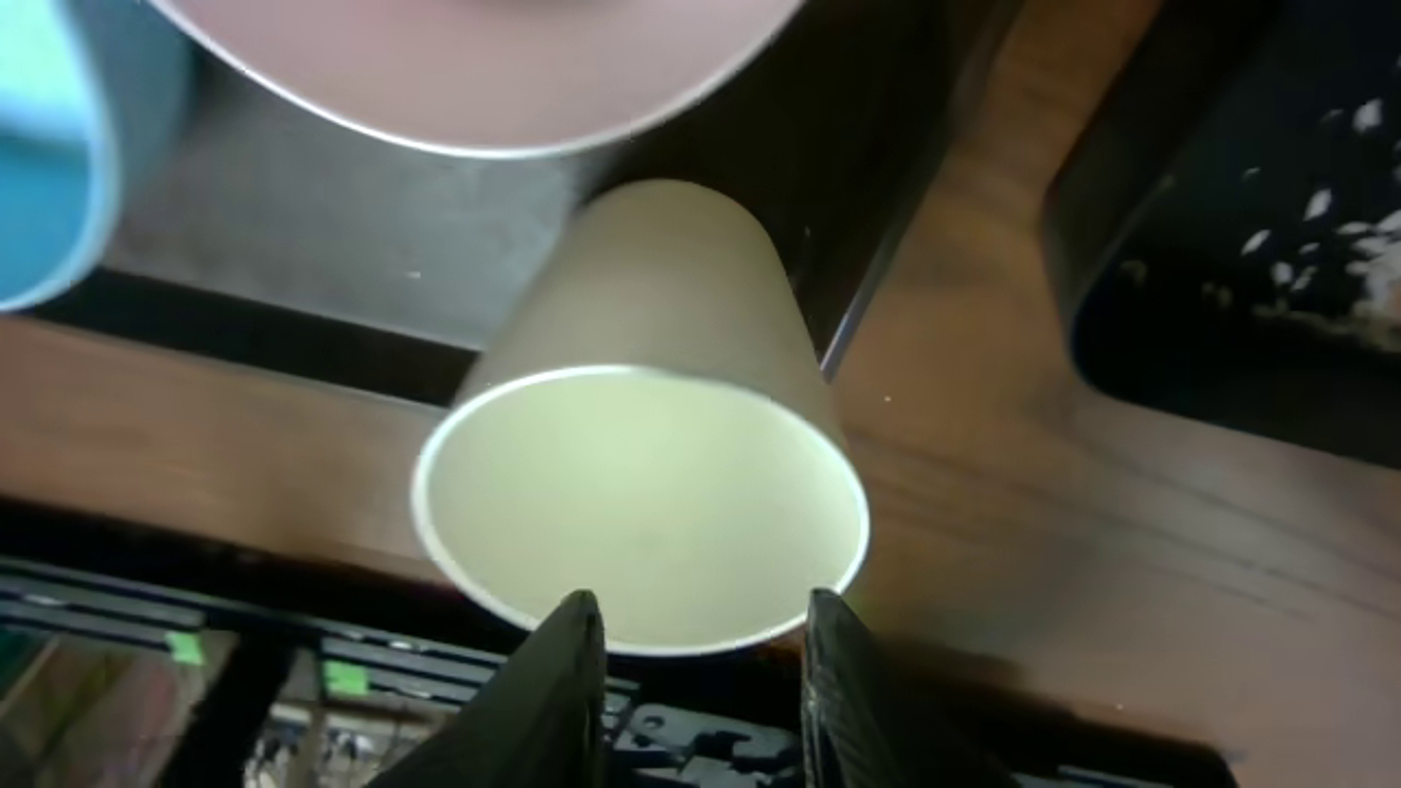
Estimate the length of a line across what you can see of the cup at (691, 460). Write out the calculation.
Actual span ≈ 7.7 cm
Edge pixels: (502, 332), (857, 573)
Span in the image = √((857 − 502)² + (573 − 332)²) = 429 px
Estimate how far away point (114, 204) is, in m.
0.13
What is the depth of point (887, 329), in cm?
19.7
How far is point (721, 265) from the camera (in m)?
0.14
